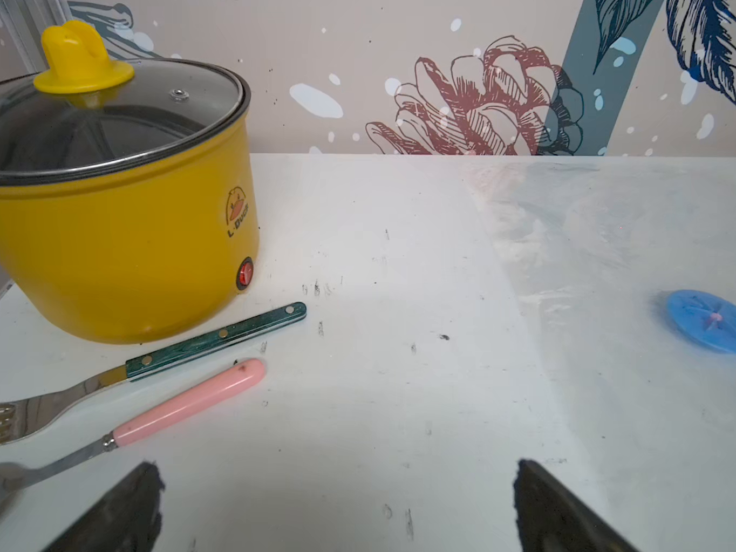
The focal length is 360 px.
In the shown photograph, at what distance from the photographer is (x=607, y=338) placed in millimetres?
264

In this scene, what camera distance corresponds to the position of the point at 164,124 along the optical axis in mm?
172

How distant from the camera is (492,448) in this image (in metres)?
0.204

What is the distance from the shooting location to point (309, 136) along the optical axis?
44.9 centimetres

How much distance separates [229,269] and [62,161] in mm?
105

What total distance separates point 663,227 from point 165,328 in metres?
0.431

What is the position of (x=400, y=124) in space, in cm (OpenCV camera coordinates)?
(3.8, -17.5, 45.2)

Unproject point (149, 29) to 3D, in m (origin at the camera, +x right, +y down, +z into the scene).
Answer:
(-0.233, -0.245, 0.363)

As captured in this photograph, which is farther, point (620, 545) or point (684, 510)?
point (684, 510)

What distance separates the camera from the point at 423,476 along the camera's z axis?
19.0 cm

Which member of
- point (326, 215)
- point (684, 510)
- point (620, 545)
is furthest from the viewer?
point (326, 215)

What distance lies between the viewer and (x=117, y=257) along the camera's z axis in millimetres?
175

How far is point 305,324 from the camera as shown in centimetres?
25.1

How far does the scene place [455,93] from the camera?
43.7 cm

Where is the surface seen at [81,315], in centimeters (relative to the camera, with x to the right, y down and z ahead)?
(-16.7, 2.2, 19.6)

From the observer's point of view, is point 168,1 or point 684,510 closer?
point 684,510

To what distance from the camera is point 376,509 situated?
0.177m

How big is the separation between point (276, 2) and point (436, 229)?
273 mm

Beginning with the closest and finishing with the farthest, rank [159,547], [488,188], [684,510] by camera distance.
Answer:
[159,547] → [684,510] → [488,188]

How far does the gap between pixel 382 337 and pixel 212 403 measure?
0.113 m

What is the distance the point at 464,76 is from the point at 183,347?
1.311ft

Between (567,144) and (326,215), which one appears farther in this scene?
(567,144)

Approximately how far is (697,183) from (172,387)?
21.36 inches
